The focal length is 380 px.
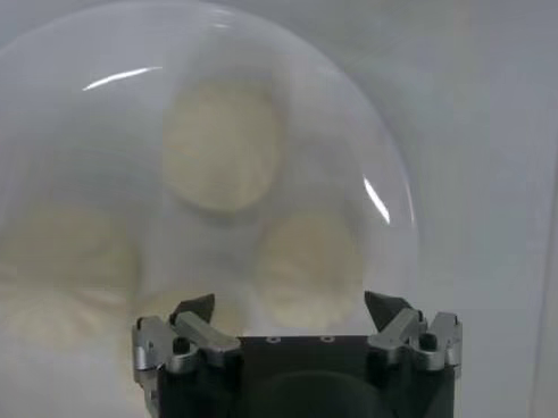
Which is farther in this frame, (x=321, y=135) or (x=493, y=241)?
(x=493, y=241)

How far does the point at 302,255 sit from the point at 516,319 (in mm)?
230

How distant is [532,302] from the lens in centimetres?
35.4

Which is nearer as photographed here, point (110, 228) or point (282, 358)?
point (282, 358)

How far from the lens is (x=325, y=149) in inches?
10.50

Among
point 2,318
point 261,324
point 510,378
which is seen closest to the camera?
point 2,318

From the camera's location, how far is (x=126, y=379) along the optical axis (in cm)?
23.4

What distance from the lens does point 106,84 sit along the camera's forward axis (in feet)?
0.72

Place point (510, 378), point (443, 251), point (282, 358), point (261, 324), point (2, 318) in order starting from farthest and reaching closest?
point (510, 378), point (443, 251), point (261, 324), point (2, 318), point (282, 358)

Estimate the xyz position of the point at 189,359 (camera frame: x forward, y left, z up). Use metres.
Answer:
(0.141, 0.034, -0.057)

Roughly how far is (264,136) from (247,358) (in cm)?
15.4

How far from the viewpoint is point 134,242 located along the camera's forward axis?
235mm

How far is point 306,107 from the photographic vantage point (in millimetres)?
258

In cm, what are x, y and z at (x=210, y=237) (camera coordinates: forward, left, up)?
(25.1, 4.6, -2.0)

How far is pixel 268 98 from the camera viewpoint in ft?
0.83

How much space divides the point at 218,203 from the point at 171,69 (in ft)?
0.29

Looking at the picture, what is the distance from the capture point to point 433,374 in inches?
5.63

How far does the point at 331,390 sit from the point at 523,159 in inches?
12.38

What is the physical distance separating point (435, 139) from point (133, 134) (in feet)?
0.77

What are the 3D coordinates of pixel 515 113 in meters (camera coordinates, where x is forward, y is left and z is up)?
(0.338, -0.212, 0.086)

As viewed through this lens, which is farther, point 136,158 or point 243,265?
point 243,265

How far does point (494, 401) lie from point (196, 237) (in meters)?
0.32

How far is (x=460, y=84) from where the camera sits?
0.32 metres
